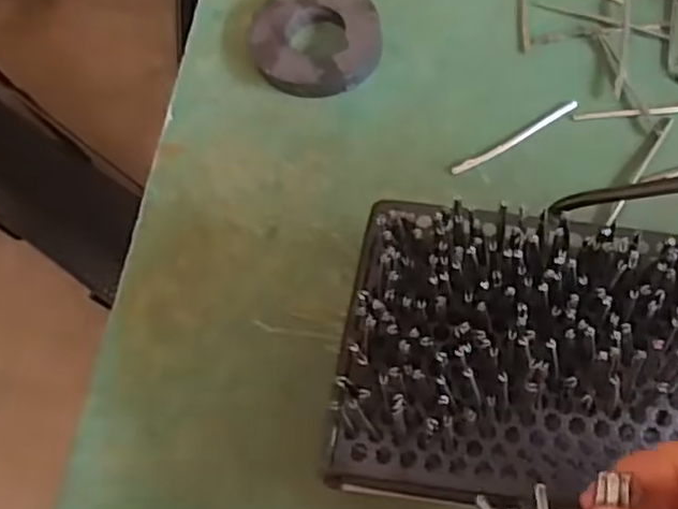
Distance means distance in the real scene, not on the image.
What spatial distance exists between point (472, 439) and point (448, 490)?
2.5 centimetres

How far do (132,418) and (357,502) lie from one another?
0.469ft

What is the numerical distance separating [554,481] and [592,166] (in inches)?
9.13

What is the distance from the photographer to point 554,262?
0.322 m

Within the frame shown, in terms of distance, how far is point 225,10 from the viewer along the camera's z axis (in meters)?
0.571

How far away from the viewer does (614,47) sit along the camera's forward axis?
495 mm

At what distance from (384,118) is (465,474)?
0.271 meters

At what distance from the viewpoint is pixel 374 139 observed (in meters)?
0.507

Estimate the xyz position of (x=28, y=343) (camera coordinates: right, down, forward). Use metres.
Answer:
(-0.480, 0.136, 1.236)

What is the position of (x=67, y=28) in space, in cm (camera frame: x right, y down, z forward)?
(-52.7, -45.3, 149.1)

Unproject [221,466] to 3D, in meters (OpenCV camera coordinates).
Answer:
(-0.064, 0.122, 0.439)

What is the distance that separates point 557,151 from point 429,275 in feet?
0.661

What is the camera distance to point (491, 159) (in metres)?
0.483

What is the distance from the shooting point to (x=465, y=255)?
33.4 cm

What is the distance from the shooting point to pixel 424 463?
335mm

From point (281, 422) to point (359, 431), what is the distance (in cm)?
11.0

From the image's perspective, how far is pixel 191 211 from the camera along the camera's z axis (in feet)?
1.663

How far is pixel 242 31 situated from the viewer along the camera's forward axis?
559mm
